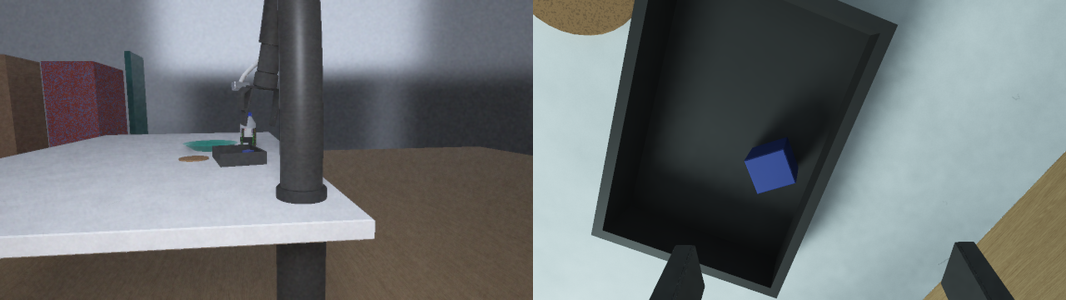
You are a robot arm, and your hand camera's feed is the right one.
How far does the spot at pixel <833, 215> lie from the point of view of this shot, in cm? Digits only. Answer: 23
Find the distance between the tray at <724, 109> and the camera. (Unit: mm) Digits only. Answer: 210
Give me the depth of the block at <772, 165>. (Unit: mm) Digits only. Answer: 192
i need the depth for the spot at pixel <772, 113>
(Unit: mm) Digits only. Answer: 209
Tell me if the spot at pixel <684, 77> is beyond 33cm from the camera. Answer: no
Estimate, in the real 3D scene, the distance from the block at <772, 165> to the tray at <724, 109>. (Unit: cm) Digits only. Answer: 5
